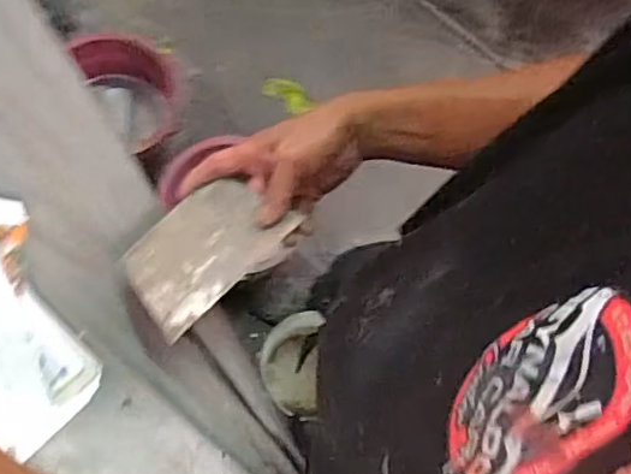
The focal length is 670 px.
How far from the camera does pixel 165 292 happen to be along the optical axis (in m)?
0.547

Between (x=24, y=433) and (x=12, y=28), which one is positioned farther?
(x=12, y=28)

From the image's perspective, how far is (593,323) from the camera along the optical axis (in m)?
0.223

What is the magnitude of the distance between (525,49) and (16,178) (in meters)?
1.731

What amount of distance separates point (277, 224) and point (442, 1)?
1593 mm

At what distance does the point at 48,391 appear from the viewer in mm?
506

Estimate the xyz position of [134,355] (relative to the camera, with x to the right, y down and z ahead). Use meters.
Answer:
(-0.164, 0.106, 0.572)

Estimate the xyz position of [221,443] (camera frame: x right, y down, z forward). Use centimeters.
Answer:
(-8.8, 19.0, 59.3)

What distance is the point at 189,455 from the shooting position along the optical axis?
56.2 centimetres

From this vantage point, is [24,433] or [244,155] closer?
[24,433]

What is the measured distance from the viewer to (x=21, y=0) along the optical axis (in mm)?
604

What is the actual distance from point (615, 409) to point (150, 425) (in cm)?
44.3

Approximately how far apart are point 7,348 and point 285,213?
0.836ft

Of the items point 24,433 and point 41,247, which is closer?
point 24,433

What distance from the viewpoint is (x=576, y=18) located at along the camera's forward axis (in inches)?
77.73

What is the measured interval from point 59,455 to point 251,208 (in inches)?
10.43

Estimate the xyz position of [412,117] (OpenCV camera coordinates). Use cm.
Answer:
(7.1, -9.1, 55.0)

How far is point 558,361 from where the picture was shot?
22.6cm

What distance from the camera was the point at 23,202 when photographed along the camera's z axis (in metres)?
0.564

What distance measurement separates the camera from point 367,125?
55.1 cm

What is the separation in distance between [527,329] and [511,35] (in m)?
1.890
